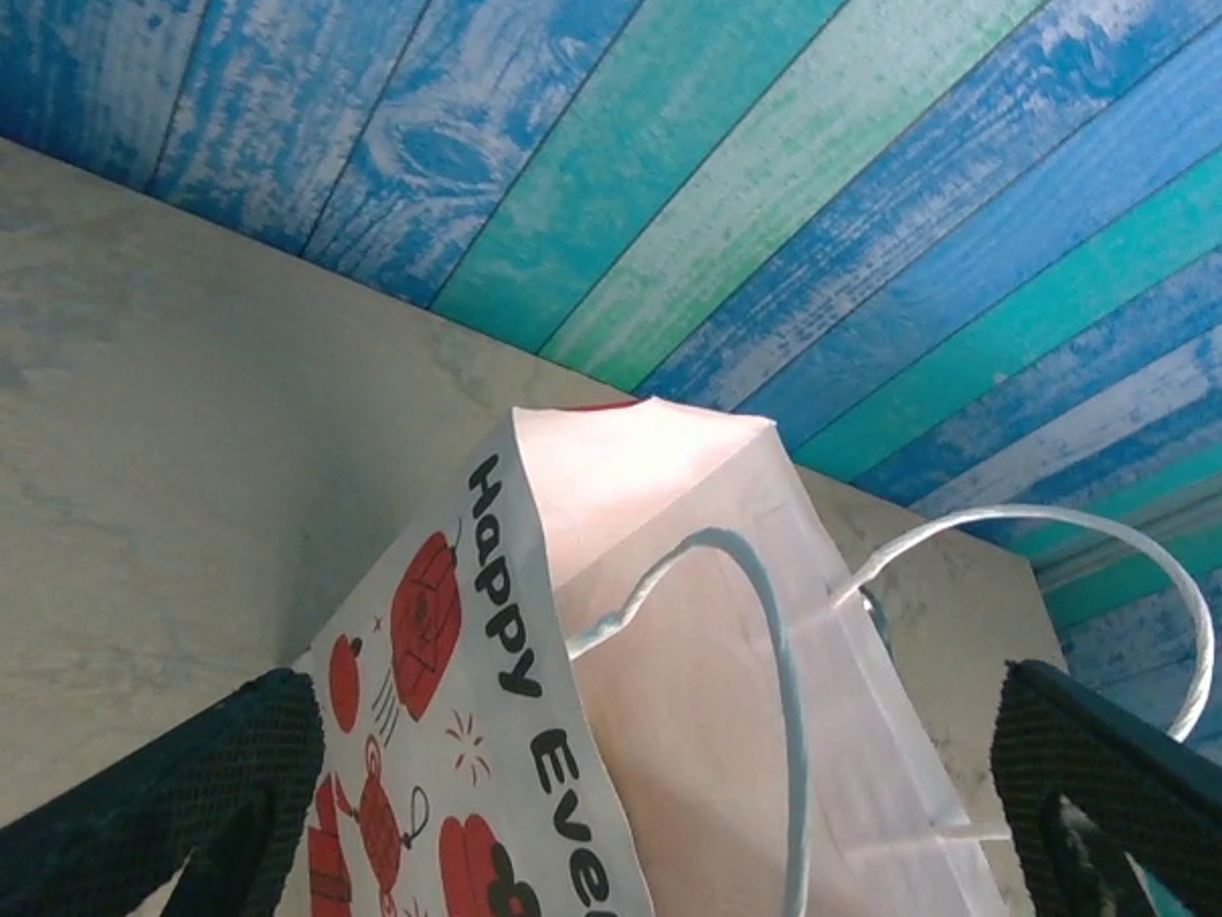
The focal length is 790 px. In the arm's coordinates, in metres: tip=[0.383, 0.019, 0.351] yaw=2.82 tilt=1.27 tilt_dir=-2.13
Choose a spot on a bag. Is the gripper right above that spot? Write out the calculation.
Bag: pixel (488, 760)
Where the gripper would land: below the picture
Gap right in the picture ≈ 0.034 m
Gap up in the picture ≈ 0.033 m
Picture right, in the arm's axes = (cos(yaw), sin(yaw)) = (cos(2.82), sin(2.82)) = (-0.949, 0.316)
Picture up, in the arm's axes = (-sin(yaw), cos(yaw)) = (-0.316, -0.949)
Move = gap right * picture right + gap up * picture up = 0.034 * (-0.949, 0.316) + 0.033 * (-0.316, -0.949) = (-0.043, -0.021) m
Goal = tip + move = (0.383, 0.019) + (-0.043, -0.021) = (0.340, -0.002) m
Distance to move = sqrt((-0.043)^2 + (-0.021)^2) = 0.048 m
Lined up (within 0.02 m)? 0.048 >= 0.02, so no
